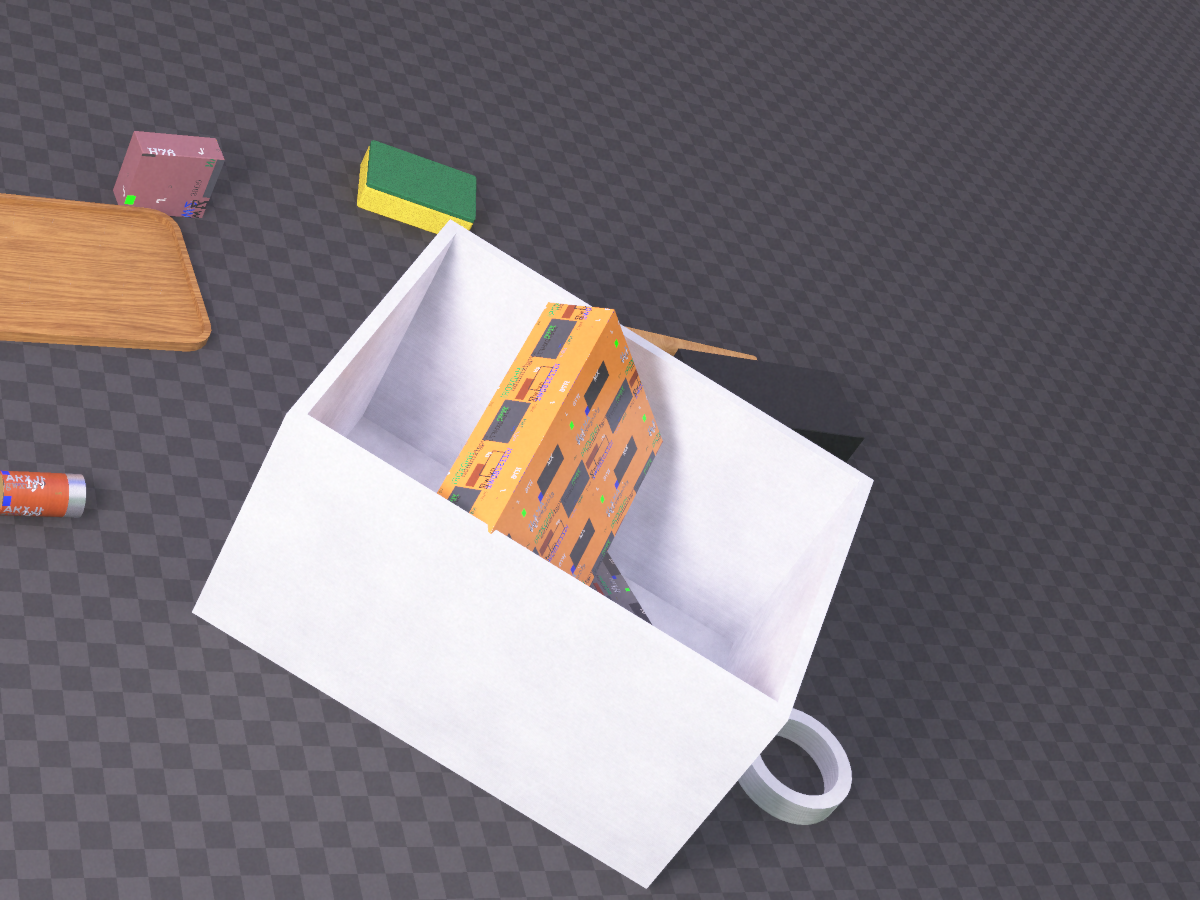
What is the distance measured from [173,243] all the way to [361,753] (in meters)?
0.543

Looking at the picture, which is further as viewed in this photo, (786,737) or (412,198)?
(412,198)

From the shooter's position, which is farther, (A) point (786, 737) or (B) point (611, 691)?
(A) point (786, 737)

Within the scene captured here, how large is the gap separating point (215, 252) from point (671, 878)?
0.699 metres

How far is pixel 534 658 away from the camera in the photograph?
1346 mm

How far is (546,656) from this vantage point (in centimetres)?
134.1

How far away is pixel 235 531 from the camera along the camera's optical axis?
1370mm

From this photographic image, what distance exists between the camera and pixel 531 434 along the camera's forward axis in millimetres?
1354

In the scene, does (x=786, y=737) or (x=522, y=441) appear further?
(x=786, y=737)

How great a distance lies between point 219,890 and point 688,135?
1219 mm

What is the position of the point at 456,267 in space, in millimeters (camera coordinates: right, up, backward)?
(-116, 147, -1541)

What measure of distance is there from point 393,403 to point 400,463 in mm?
52

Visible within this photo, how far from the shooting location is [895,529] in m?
1.886

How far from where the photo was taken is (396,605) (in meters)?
1.360

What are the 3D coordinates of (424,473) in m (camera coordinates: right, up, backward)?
(-0.151, -0.020, -1.641)

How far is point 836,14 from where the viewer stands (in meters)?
2.642

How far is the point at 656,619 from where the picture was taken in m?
1.642
